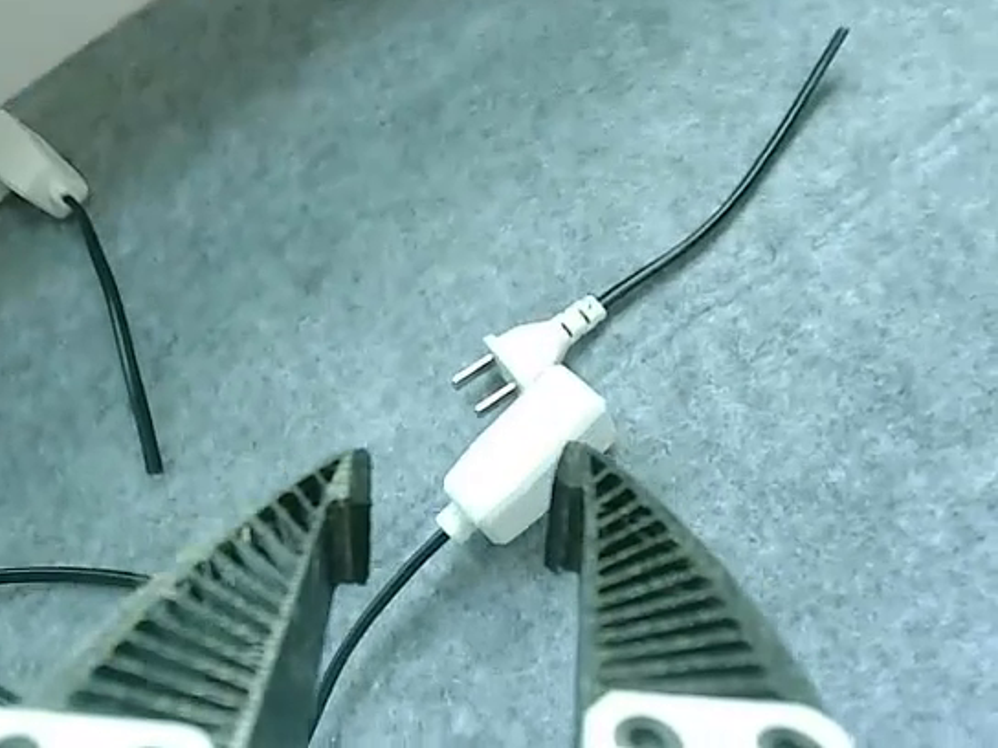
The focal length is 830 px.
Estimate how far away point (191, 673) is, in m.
0.082
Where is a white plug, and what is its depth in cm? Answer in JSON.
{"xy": [498, 486], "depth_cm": 22.1}
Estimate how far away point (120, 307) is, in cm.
30.7
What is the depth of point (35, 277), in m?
0.339
